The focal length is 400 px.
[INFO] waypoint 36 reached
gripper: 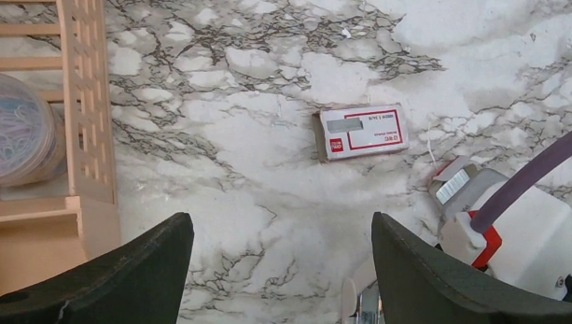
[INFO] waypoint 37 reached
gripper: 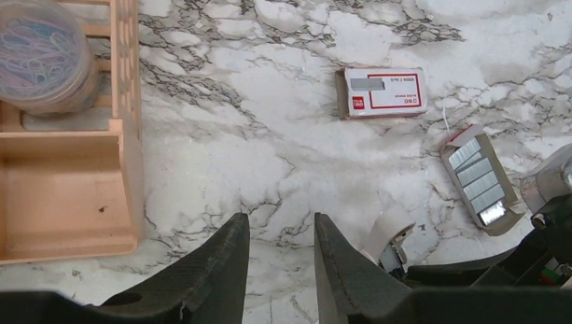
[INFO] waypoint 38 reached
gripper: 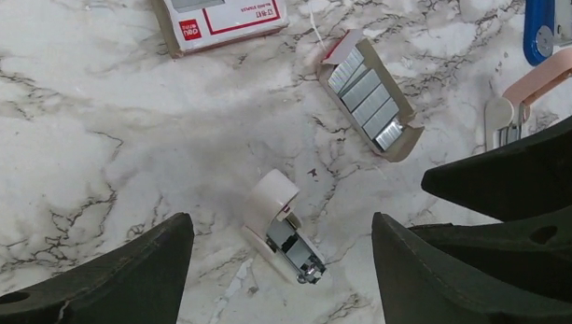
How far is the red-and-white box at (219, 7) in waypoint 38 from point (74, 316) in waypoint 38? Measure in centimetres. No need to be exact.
Somewhere around 18 cm.
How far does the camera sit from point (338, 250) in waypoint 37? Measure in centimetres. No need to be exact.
Maybe 10 cm.
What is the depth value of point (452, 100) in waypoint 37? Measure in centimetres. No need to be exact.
Point (452, 100) in waypoint 37 sits about 34 cm away.
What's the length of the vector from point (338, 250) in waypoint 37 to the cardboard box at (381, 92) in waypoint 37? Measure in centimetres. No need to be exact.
The distance is about 23 cm.
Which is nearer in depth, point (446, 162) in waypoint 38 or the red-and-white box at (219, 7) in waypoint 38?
Looks like the red-and-white box at (219, 7) in waypoint 38.
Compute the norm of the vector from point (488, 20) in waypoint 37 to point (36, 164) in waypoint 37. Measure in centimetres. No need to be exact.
roughly 38 cm
